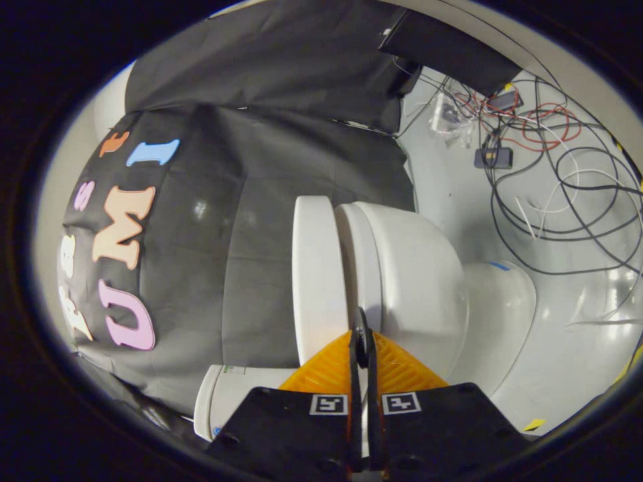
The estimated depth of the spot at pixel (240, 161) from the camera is 822 mm.
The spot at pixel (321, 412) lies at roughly 54 mm from the camera.
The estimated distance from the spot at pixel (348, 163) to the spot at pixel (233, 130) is 576 mm.
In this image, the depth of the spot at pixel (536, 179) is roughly 259 mm.
